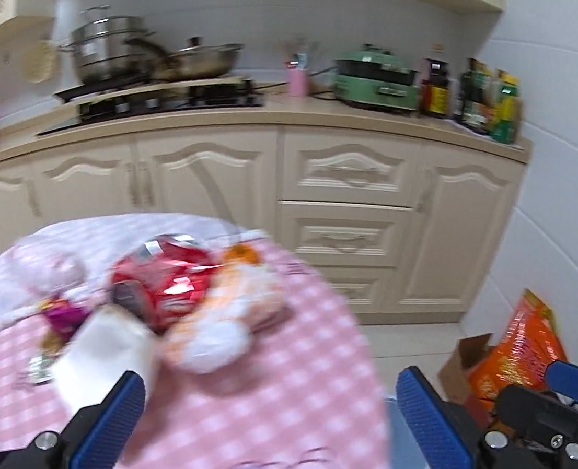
**Measure how far the purple scrap at (x=60, y=312) and the pink-checked worktop at (x=245, y=435) are from each other.
Options: 6.9 in | 0.8 in | 3.3 in | 1.6 in**
6.9 in

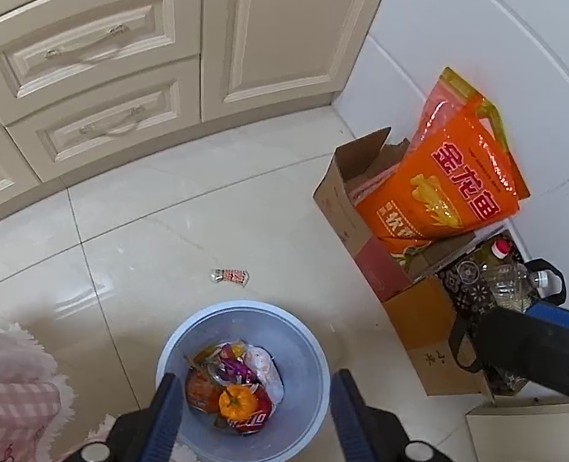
**Measure how far the light blue bin at (x=315, y=349) and the spot at pixel (x=244, y=219) are from each other.
Options: 53.3 in | 17.1 in | 94.2 in | 30.2 in**
17.1 in

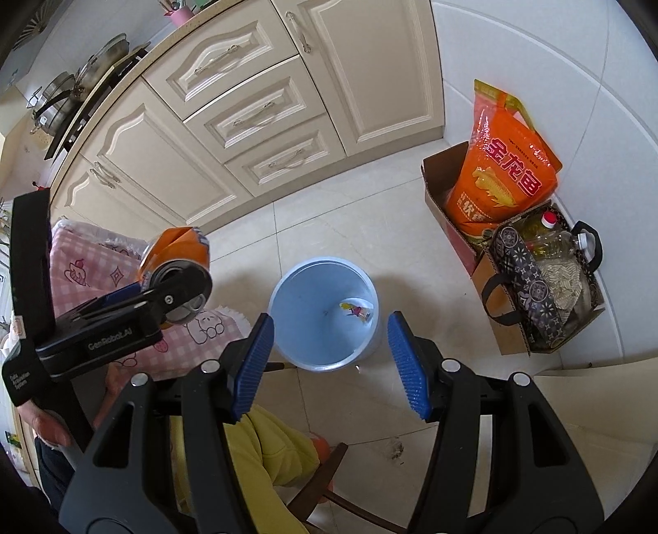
**Measure how far the orange rice bag at (x=506, y=168) and the dark patterned tote at (x=530, y=283) are from each other.
Options: 5.1 in | 10.6 in**
10.6 in

